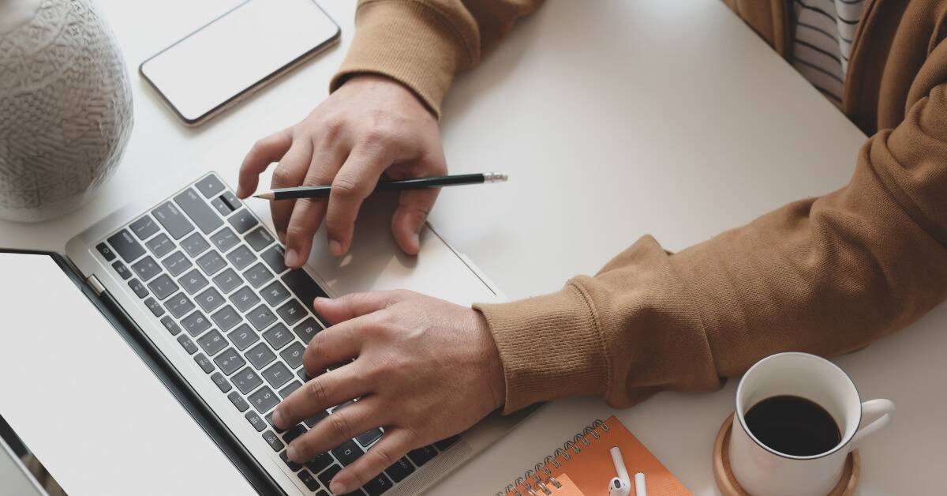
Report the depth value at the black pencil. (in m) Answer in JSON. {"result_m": 1.108}
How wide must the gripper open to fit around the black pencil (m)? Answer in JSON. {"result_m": 0.006}
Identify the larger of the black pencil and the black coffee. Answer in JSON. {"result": "black pencil"}
